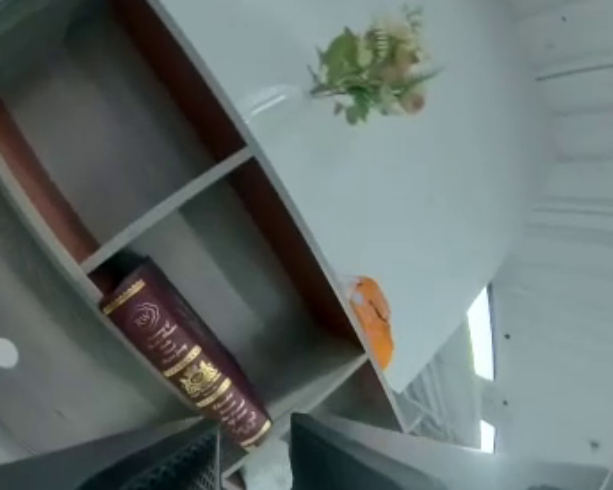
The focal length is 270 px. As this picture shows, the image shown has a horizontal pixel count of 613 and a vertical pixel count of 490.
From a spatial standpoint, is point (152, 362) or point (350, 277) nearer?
point (152, 362)

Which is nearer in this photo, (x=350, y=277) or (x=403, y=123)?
(x=350, y=277)

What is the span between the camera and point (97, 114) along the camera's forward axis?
29.8cm

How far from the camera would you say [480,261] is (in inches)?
30.07

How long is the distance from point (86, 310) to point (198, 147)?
0.296 metres

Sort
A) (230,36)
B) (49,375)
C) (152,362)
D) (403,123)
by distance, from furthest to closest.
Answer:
1. (403,123)
2. (230,36)
3. (49,375)
4. (152,362)

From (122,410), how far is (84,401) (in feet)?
0.212

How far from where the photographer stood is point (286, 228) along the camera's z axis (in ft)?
1.123

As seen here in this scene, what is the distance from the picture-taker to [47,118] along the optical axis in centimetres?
26.2

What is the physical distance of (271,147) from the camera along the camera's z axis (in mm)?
429

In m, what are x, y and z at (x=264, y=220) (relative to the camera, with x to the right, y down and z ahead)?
(-0.059, -0.036, 0.382)

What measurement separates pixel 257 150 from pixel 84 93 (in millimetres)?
283

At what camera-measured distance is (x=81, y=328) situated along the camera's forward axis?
11.74 inches

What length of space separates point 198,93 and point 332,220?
0.992 feet

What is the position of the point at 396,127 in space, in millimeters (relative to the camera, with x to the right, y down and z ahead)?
(194, -251, 558)

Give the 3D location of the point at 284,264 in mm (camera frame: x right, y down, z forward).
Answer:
(-36, 32, 440)

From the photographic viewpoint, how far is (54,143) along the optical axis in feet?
0.889

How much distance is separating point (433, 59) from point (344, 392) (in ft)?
2.752

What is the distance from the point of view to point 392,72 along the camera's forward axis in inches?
13.26

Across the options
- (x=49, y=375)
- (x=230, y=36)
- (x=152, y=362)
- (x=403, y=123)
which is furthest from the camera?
(x=403, y=123)

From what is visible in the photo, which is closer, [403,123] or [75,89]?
[75,89]

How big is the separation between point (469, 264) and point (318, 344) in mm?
548

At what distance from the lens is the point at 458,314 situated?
0.733 meters
